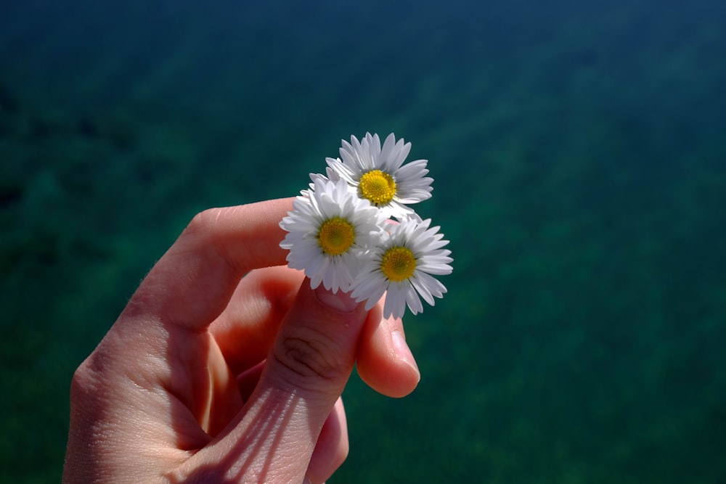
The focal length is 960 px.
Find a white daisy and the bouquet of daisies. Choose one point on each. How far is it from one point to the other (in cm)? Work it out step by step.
White daisy: at (330, 234), depth ≈ 22.7 cm
Bouquet of daisies: at (369, 228), depth ≈ 22.6 cm
Gap in the image plane ≈ 0.9 cm
Depth gap = 22.7 - 22.6 = 0.1 cm
Distance = sqrt(gap in the image plane^2 + depth gap^2) = sqrt(0.9^2 + 0.1^2) = 0.9 cm
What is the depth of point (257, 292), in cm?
30.4
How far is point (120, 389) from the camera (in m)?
0.243
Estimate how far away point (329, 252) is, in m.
0.229
